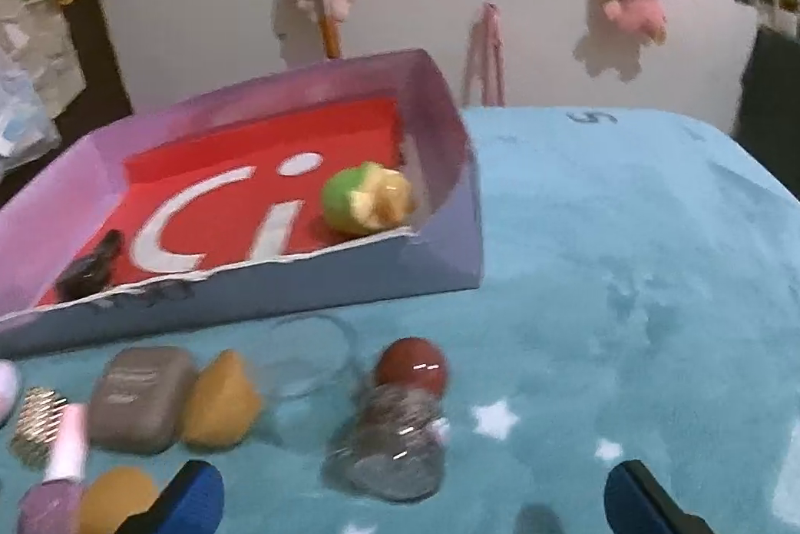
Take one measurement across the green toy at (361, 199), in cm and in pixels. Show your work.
Real size ≈ 4.6 cm
Endpoints: (322, 209), (411, 188)
Size in the image = √((411 - 322)² + (209 - 188)²) = 91 px
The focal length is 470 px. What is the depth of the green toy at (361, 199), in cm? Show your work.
Distance = focal length · real size / size in the image = 470 · 4.6 / 91 = 23.8 cm
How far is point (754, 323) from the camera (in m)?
0.173
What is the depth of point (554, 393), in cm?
16.5
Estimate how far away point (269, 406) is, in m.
0.177
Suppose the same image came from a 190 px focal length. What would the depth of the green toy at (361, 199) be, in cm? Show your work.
Distance = focal length · real size / size in the image = 190 · 4.6 / 91 = 9.6 cm
